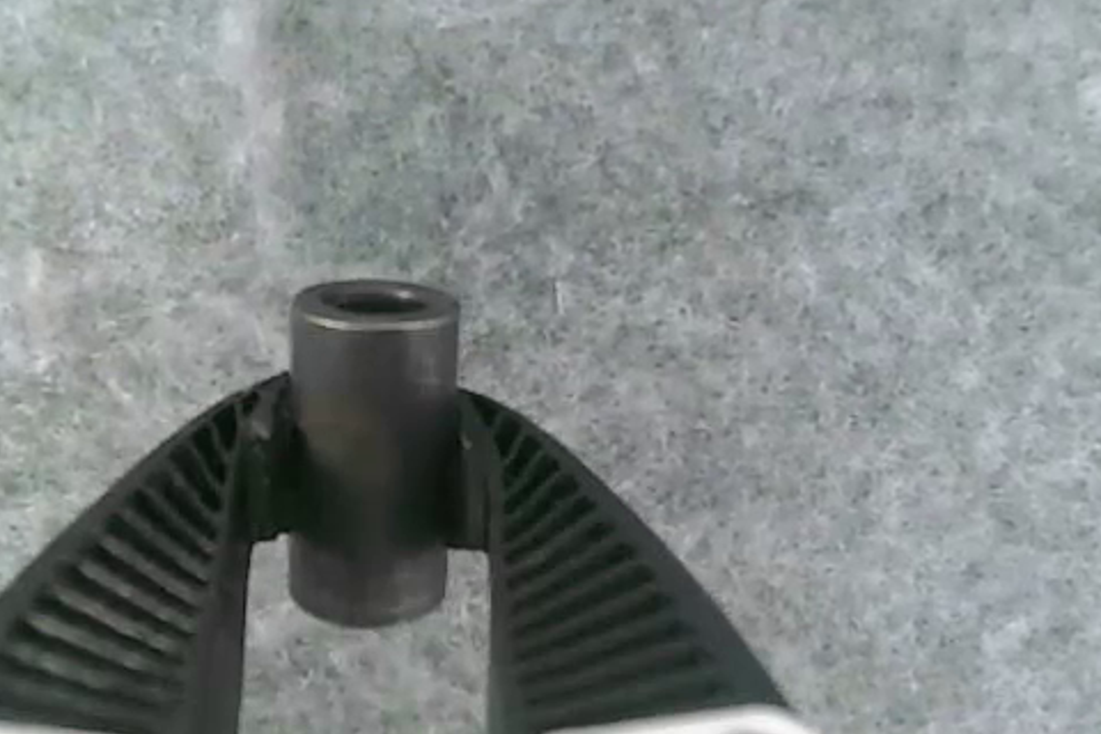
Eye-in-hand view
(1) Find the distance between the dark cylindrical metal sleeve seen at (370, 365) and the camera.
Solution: Somewhere near 4.6 inches.
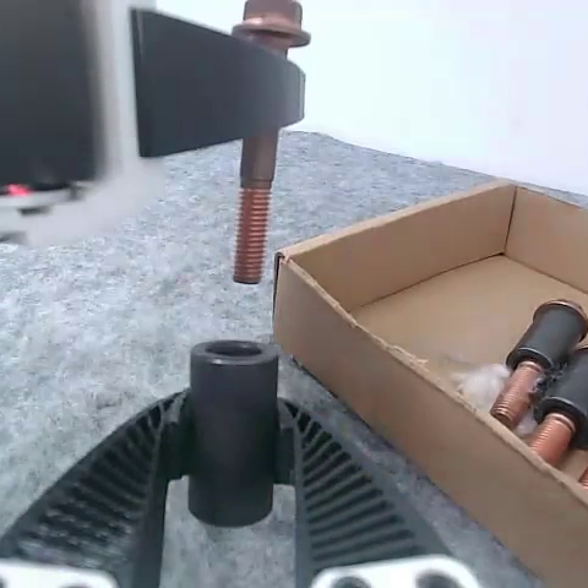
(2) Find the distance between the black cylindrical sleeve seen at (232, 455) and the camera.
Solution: Somewhere near 4.5 inches.
